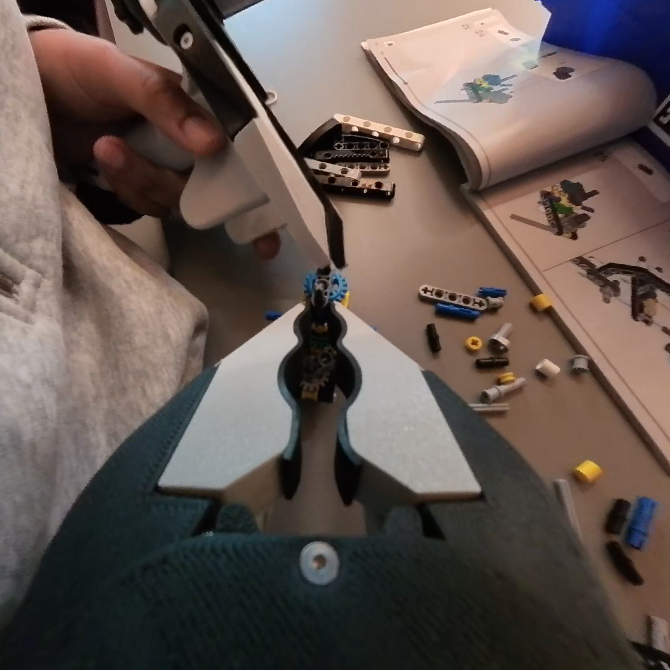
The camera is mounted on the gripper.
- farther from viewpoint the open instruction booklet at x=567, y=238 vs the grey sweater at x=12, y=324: The open instruction booklet
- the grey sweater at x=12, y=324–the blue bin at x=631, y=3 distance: 357 mm
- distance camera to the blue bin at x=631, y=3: 211 mm
